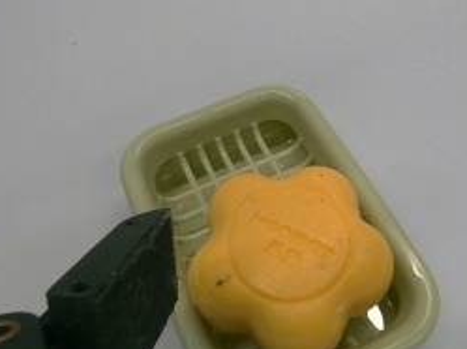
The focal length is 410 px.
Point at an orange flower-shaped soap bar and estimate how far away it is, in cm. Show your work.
Position in the image: (293, 267)
Edge pixels: (220, 329), (351, 188)
Size in the image = sqrt((351 - 220)^2 + (329 - 188)^2) = 192 px
Actual size: about 6.0 cm
Depth = focal length * actual size / size in the image = 410 * 6.0 / 192 = 12.8 cm
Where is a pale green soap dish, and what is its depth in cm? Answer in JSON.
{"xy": [261, 132], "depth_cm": 18.5}
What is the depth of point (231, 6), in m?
0.247
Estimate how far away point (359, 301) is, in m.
0.122
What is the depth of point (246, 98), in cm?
17.3
